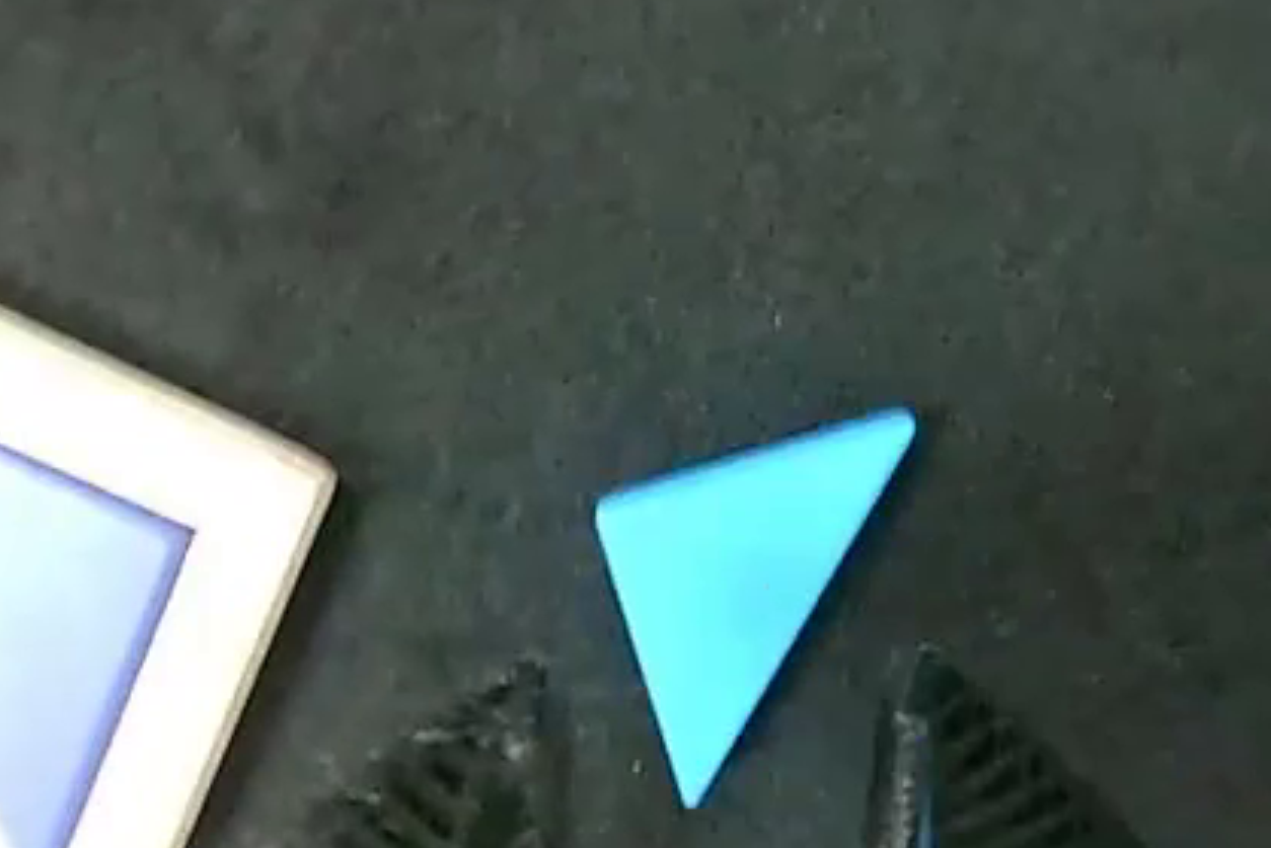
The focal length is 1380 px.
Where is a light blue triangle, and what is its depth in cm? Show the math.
Location: (749, 575)
Endpoints: (608, 496), (810, 615)
Size in pixels = √((810 - 608)² + (615 - 496)²) = 234 px
True size ≈ 2.5 cm
Distance from the camera = focal length · true size / size in pixels = 1380 · 2.5 / 234 = 14.7 cm
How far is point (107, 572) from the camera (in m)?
0.148
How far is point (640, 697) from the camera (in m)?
0.156
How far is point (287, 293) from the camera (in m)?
0.145
